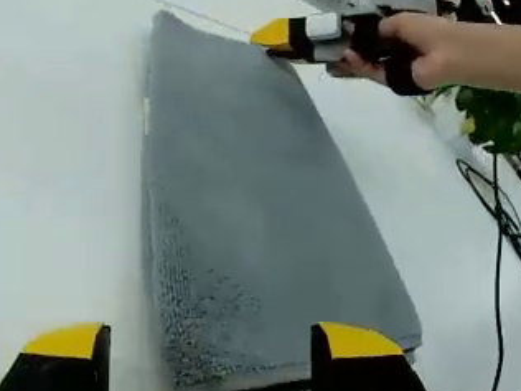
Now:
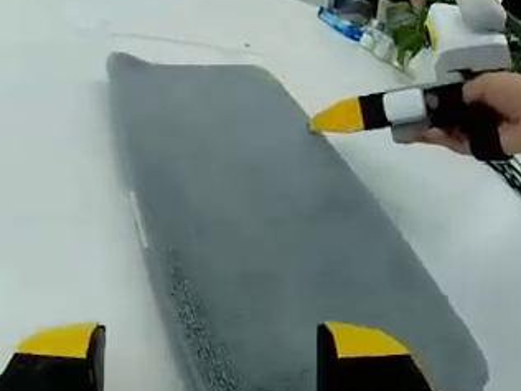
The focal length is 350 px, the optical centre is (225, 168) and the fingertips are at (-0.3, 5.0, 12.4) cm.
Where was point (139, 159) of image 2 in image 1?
[159, 105]
